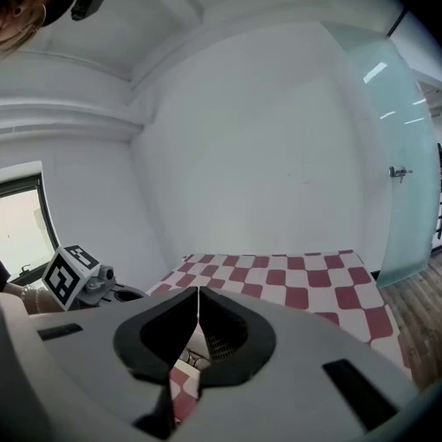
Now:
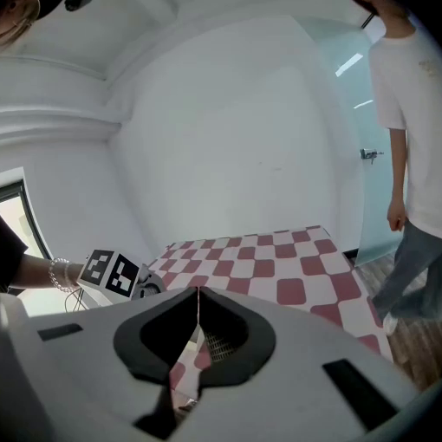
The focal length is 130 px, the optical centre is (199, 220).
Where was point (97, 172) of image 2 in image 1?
[116, 173]
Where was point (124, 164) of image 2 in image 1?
[144, 166]
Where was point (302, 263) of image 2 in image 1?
[337, 294]
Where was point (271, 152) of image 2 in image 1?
[300, 163]
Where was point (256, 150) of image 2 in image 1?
[285, 161]
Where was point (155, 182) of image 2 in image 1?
[175, 187]
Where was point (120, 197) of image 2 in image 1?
[137, 199]
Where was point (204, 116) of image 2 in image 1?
[231, 122]
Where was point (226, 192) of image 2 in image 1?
[249, 203]
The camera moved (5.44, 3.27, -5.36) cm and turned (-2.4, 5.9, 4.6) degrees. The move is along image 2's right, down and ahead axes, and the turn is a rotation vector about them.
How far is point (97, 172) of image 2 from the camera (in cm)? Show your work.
Same point in image 1: (116, 173)
Lens distortion: too large to triangulate
Depth ~ 125.1 cm
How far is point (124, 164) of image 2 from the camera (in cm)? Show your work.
Same point in image 1: (144, 166)
Lens distortion: too large to triangulate
Depth ~ 138.9 cm
